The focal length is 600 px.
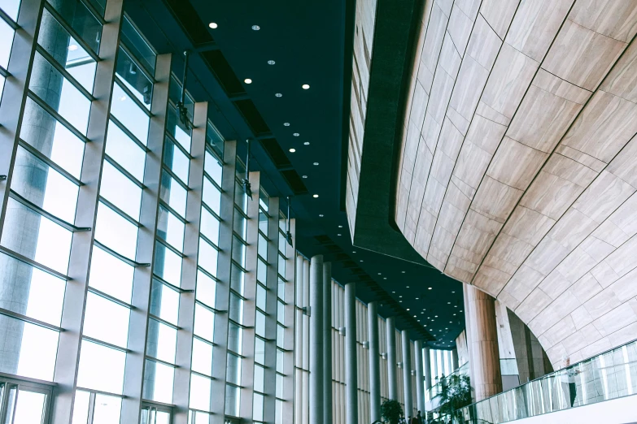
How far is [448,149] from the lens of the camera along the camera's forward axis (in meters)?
12.1

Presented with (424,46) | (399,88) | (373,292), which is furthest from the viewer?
(373,292)

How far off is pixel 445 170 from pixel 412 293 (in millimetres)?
29245

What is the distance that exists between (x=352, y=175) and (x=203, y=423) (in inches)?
378

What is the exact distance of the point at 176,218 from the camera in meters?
18.9

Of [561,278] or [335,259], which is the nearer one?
[561,278]

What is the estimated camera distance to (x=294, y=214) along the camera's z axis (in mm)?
28875

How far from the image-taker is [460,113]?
35.8ft

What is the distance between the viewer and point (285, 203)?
2806cm

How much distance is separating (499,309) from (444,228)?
57.5ft

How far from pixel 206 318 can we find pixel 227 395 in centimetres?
353

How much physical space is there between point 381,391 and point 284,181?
86.6 feet

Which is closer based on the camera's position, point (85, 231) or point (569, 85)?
point (569, 85)

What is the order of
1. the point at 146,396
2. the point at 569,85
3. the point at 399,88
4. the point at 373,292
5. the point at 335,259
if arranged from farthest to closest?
the point at 373,292
the point at 335,259
the point at 146,396
the point at 399,88
the point at 569,85

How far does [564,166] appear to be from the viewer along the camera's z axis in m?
10.4

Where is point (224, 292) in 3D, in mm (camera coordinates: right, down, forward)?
(-3344, 2864, 21609)

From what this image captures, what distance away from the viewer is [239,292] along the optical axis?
23.8 metres

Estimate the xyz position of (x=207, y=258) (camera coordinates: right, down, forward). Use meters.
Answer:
(-3.91, 1.64, 21.19)

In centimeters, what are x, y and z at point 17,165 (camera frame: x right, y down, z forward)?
(-613, -95, 1230)

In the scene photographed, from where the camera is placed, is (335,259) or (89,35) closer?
(89,35)

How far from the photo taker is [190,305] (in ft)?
61.0

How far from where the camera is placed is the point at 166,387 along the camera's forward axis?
17.8 meters

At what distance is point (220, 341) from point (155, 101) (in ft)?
27.9
